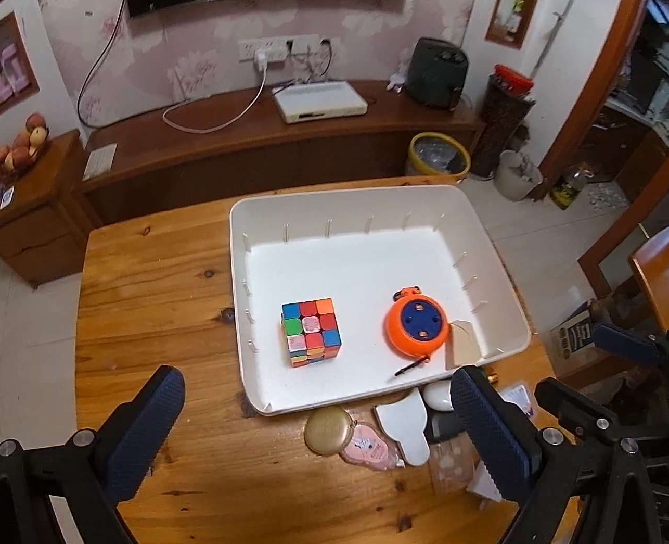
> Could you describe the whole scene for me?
A white tray holding a colourful puzzle cube and a round orange and blue object sits on a wooden table, with several small items lying just in front of it. Dark gripper fingers reach in from the lower left and right. Behind the table is a long brown bench against floral wallpaper, with a white device, cables and a yellow-rimmed bin nearby.
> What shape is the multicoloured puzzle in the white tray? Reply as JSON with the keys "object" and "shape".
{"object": "multicoloured puzzle", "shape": "cube"}
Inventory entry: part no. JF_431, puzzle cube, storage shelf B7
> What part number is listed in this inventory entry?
JF_431
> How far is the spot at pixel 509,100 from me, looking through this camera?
113.0 cm
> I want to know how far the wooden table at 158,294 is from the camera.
37.6 cm
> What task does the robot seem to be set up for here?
Picking up or sorting tabletop objects
